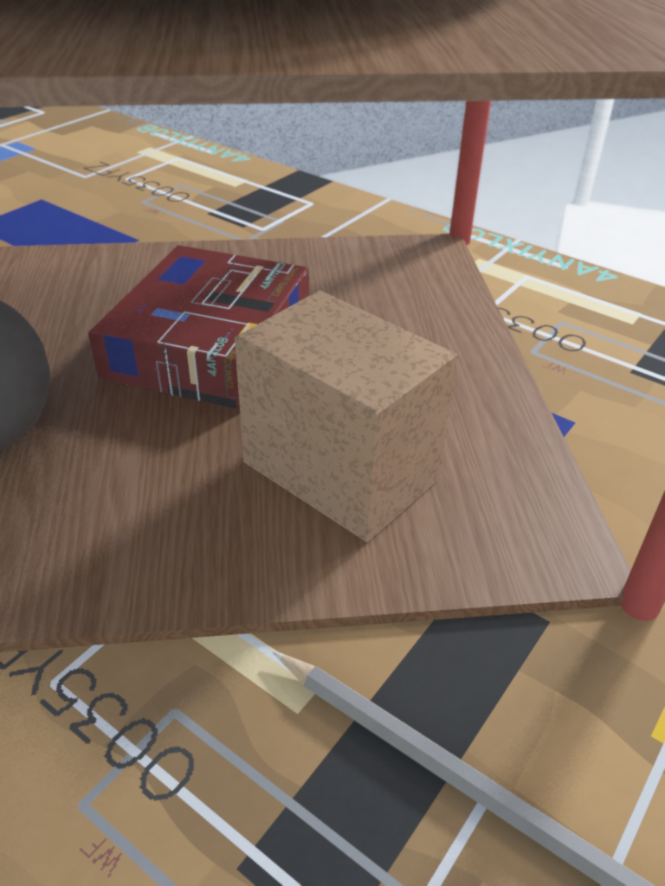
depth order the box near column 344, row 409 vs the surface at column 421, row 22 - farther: The box near column 344, row 409.
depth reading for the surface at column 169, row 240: 47.4 centimetres.
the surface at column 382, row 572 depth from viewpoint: 27.4 centimetres.
